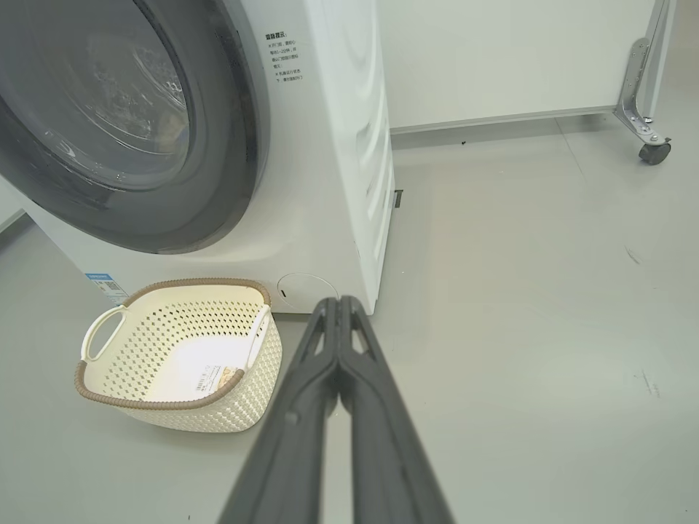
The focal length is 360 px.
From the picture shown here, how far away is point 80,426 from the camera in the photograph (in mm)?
620

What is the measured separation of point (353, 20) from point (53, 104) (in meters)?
0.446

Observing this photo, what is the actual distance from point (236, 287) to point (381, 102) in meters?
0.453

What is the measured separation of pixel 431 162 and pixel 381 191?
0.396 meters

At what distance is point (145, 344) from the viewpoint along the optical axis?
64.6cm

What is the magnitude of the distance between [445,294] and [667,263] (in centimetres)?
39.4

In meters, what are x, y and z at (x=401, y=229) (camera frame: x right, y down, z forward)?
(0.122, -0.075, 0.852)

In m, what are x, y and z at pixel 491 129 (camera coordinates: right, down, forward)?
(0.442, -0.410, 1.124)

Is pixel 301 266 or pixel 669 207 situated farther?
pixel 669 207

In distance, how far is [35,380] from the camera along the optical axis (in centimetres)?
72.5

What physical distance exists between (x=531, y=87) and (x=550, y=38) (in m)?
0.116

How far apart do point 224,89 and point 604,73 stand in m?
0.993

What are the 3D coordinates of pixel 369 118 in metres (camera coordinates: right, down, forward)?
(0.033, -0.234, 0.591)

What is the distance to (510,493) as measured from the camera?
43.8 cm

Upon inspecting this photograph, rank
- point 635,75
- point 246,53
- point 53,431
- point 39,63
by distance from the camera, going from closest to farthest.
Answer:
point 246,53 → point 39,63 → point 53,431 → point 635,75

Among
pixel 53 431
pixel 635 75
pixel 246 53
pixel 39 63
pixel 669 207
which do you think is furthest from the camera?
pixel 635 75

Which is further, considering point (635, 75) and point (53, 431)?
point (635, 75)

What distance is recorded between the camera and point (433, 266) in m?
0.747

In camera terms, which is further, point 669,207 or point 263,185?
point 669,207

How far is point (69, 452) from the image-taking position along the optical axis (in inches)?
23.08

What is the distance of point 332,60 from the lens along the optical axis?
388mm

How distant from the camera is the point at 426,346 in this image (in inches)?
24.02

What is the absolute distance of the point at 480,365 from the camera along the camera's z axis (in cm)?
56.9
